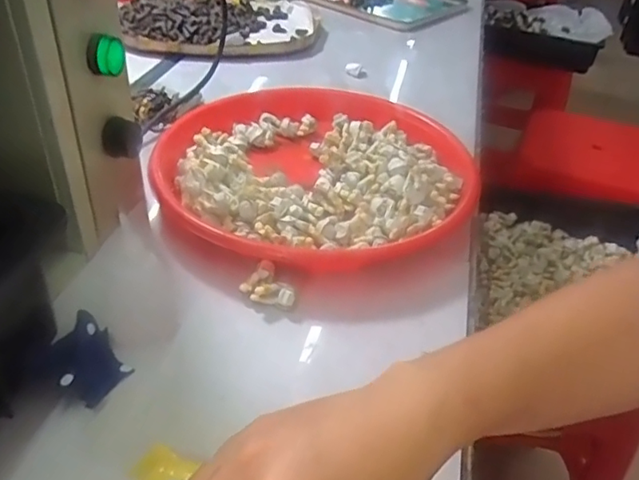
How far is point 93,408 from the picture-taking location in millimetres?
344

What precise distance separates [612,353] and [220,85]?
0.628 meters

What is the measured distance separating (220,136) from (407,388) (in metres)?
0.394

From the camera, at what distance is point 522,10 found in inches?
75.22

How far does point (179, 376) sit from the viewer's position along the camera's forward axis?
365mm

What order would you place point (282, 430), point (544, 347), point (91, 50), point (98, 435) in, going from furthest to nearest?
point (91, 50) → point (98, 435) → point (544, 347) → point (282, 430)

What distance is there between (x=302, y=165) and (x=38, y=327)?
31.9cm

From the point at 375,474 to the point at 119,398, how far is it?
0.193 metres

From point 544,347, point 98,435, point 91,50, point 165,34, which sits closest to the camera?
point 544,347

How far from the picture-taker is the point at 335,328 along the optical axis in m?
0.409

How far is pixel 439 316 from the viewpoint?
0.430 meters

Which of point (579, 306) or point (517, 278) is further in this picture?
point (517, 278)

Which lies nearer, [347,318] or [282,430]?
[282,430]

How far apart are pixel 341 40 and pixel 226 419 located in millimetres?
705

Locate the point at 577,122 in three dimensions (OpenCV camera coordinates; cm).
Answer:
(58.7, -26.8, 129.6)

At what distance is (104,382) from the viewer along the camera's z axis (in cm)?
35.6

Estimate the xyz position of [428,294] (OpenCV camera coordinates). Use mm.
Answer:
(83, 41, 434)

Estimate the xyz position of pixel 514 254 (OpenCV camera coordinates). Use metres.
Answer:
(0.283, 0.020, 0.827)

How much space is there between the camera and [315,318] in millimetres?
412

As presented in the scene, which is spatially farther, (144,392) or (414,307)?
(414,307)

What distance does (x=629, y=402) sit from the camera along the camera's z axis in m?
0.330

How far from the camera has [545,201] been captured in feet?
2.871

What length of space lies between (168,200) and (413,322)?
0.217 m
